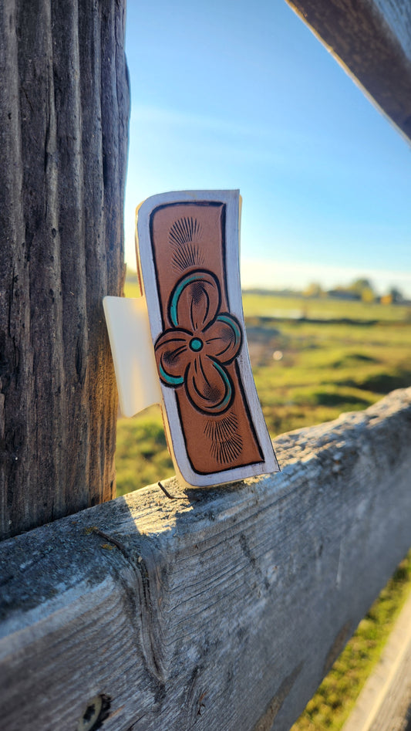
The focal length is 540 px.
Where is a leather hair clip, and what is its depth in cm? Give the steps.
Position in the image: (192, 339)
Edges: (171, 193), (210, 485)
Span in the image = sqrt((210 - 171)^2 + (485 - 193)^2) = 295 px
Physical span: about 10.0 cm
Distance from the camera = focal length * physical span / span in the image = 540 * 10.0 / 295 = 18.3 cm
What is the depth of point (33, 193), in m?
0.15
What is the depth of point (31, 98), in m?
0.15
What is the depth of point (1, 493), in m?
0.15
